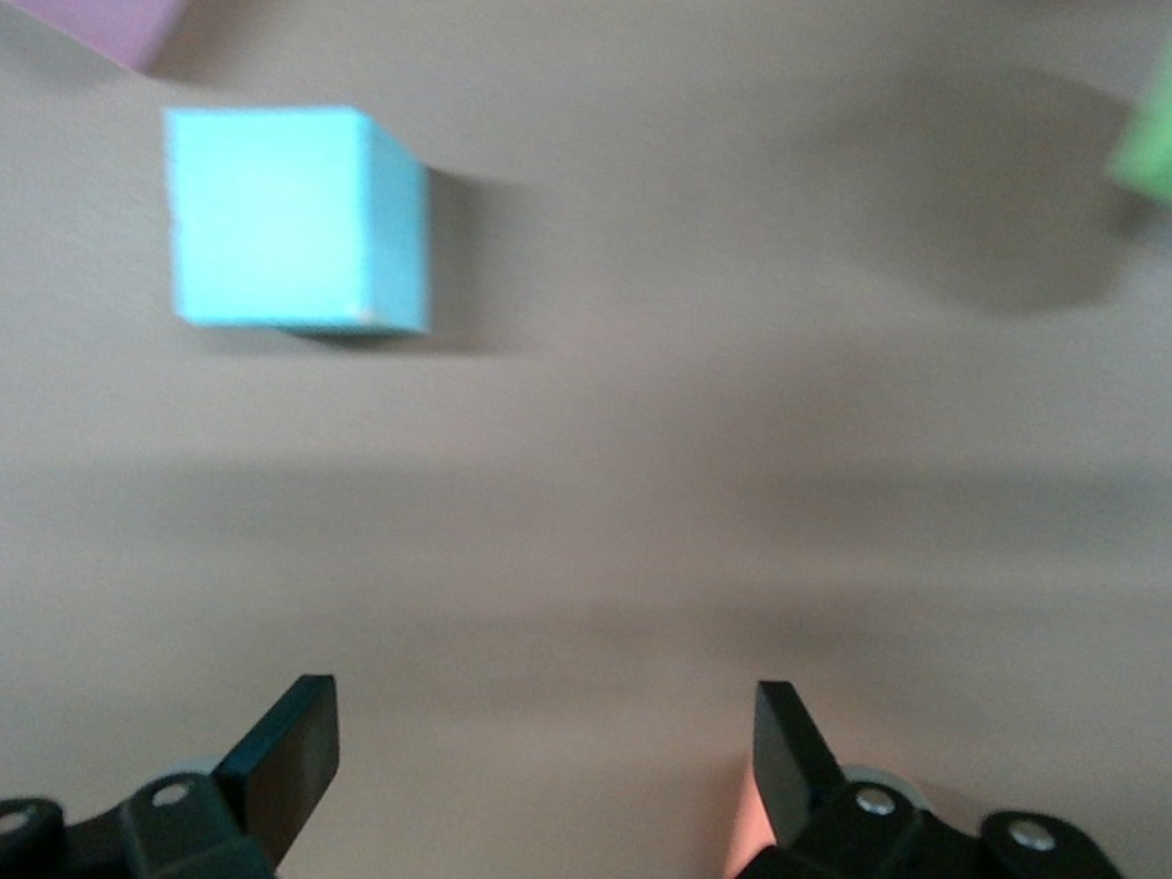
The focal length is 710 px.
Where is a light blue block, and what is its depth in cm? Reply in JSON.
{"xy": [299, 206], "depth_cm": 21.0}
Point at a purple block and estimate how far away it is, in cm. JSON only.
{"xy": [129, 32], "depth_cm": 25.2}
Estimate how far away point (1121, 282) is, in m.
0.248
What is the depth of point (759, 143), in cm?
25.1
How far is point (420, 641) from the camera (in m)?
0.284
